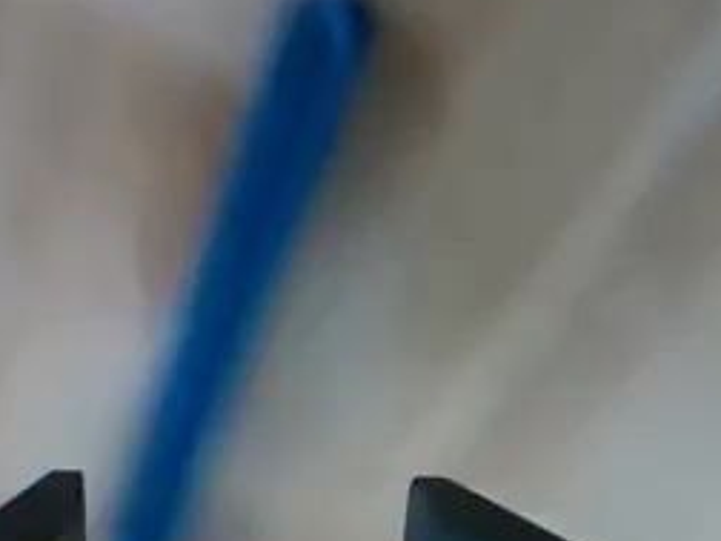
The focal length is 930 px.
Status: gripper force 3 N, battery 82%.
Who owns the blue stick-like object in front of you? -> I can't tell who owns it from the photo.
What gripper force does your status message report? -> The status message reports a gripper force of 3 N.
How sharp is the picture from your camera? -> Very blurry, out of focus
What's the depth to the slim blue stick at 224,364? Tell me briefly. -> From the lens, the slim blue stick at 224,364 is about 13.8 cm away.
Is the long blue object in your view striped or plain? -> Plain
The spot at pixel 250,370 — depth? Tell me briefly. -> The spot at pixel 250,370 lies at roughly 13.9 cm from the camera.
